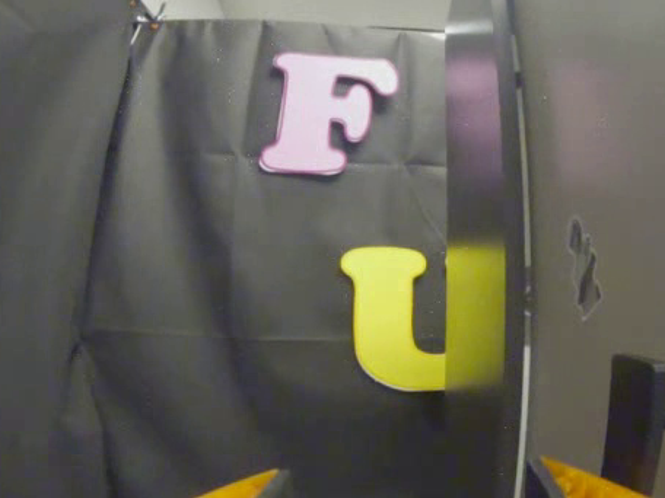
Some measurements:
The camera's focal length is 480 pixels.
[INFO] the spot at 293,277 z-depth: 87 centimeters
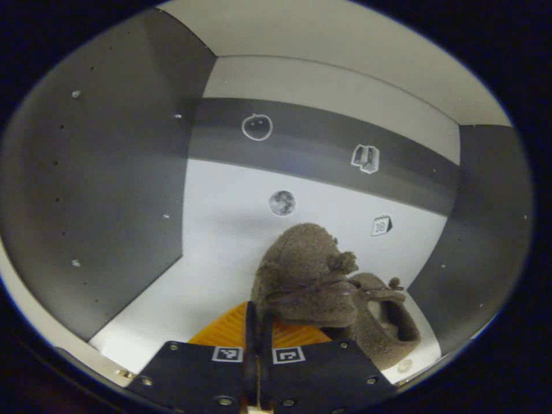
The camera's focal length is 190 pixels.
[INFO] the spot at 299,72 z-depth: 21 centimeters
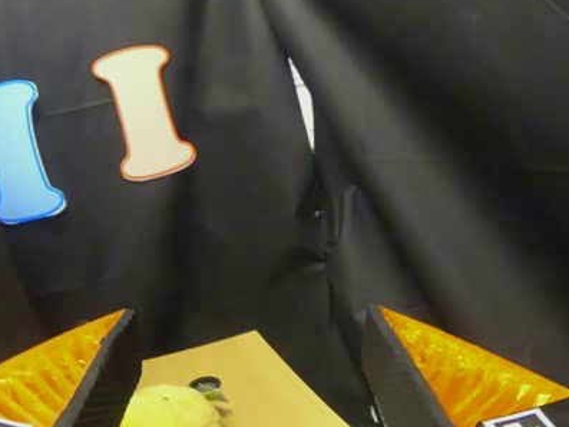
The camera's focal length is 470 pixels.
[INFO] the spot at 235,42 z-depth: 98 centimeters
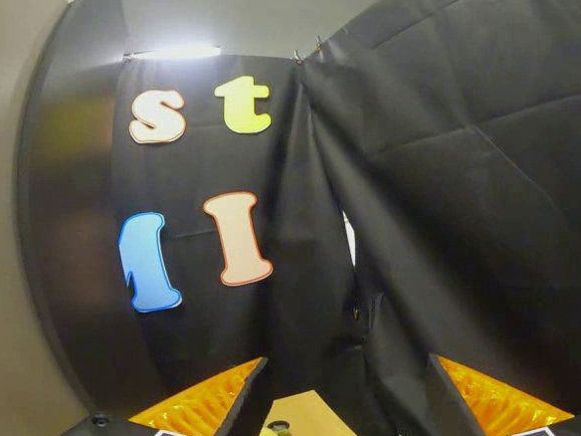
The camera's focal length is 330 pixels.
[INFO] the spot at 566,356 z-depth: 37 centimeters
